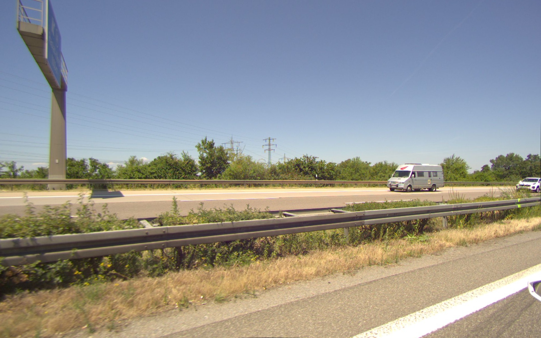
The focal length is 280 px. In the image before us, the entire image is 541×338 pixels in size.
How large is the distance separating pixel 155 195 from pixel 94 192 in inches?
148

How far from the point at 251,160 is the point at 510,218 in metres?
21.9

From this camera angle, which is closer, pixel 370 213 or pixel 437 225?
pixel 370 213

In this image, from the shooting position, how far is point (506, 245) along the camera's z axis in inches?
236

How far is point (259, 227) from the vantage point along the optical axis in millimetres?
4619

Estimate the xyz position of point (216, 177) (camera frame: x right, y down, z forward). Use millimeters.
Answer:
(-5344, 632, 26324)

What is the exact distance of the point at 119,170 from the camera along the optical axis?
22691 mm

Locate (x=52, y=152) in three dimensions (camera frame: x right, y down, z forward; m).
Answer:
(-14.63, -1.20, 18.46)

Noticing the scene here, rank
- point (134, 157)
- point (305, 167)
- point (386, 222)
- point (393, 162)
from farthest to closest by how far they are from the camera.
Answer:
point (393, 162), point (305, 167), point (134, 157), point (386, 222)

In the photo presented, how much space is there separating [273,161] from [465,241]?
24512 millimetres

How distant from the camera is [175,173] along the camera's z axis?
24328 mm

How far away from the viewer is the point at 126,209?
1028 centimetres

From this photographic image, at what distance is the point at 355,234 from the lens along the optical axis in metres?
6.14

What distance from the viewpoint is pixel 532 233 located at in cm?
749

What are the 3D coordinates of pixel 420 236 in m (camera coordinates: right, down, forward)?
(3.39, 1.45, 6.36)

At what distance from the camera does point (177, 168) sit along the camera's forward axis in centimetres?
2469

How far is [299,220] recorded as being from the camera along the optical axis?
5.12 metres

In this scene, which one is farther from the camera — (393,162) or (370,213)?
(393,162)

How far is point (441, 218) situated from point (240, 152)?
21.3 m

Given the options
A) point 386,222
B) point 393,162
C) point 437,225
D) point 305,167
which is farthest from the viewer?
point 393,162

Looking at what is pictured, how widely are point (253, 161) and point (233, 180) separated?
5.20 metres

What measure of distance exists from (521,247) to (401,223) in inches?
91.1

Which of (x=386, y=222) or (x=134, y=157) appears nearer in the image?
(x=386, y=222)
